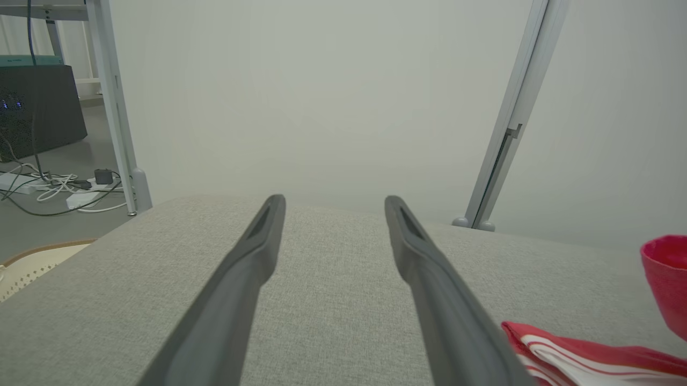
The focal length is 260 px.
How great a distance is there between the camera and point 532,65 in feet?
1.880

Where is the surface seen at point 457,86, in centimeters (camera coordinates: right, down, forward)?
(26.6, -22.6, 61.1)

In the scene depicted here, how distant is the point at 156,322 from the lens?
0.223 metres

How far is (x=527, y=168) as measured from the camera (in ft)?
2.156

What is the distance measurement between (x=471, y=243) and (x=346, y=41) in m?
0.509

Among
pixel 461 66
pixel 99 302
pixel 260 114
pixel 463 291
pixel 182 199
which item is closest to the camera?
pixel 463 291

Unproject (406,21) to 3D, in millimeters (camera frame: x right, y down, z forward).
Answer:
(140, -359, 577)

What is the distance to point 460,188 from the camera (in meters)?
0.704

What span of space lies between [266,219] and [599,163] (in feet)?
2.782

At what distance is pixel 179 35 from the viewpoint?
0.662 metres

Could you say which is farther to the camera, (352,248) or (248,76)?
(248,76)

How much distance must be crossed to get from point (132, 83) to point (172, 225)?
2.028 ft

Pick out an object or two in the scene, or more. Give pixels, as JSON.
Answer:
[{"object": "dark cabinet", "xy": [41, 107]}]

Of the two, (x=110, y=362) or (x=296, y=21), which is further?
(x=296, y=21)

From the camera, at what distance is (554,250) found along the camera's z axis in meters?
0.397

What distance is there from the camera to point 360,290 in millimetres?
276

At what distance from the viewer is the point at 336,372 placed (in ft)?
0.643

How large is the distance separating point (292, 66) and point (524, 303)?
647mm
